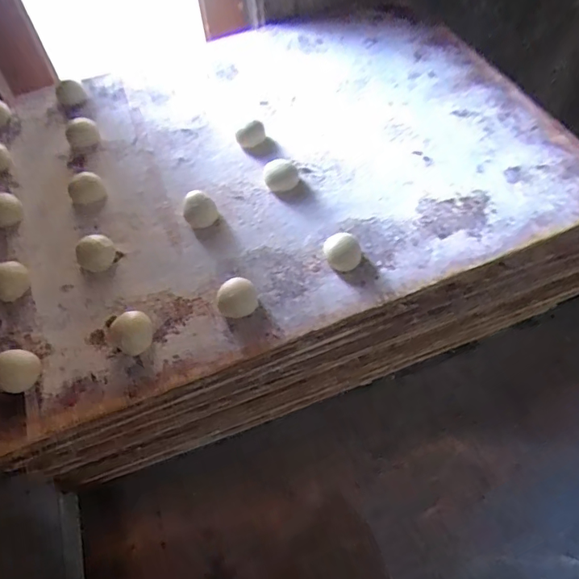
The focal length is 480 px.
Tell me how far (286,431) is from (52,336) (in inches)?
9.00

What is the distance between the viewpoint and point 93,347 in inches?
15.23

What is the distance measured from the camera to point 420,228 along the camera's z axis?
1.447 feet

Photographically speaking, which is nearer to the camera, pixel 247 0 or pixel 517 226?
pixel 517 226

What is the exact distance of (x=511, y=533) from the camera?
1.339 ft

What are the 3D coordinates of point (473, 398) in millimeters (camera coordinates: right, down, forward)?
(180, 107, 470)

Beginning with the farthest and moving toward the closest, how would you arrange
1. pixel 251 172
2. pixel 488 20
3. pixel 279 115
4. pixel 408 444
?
pixel 488 20, pixel 279 115, pixel 251 172, pixel 408 444

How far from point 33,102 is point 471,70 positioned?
1.829ft

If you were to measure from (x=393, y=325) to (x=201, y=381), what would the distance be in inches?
6.85

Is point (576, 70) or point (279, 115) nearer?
point (279, 115)

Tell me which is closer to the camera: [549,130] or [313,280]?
[313,280]

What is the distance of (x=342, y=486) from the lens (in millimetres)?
438

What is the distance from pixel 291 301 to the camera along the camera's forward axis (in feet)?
1.318

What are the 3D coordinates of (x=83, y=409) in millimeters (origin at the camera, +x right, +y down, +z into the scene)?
(-154, 90, 360)

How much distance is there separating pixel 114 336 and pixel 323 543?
25.0 centimetres

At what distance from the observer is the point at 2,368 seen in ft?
1.208

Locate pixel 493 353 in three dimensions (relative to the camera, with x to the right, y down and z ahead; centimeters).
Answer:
(21.3, 6.7, 50.0)

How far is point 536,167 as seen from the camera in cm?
47.7

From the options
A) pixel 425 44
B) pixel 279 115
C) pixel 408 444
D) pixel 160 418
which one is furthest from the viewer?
pixel 425 44

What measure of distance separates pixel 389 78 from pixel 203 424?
44.6 centimetres

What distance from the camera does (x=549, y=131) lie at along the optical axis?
0.509m

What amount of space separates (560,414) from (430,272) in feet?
0.653

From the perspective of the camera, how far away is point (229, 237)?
0.440 meters
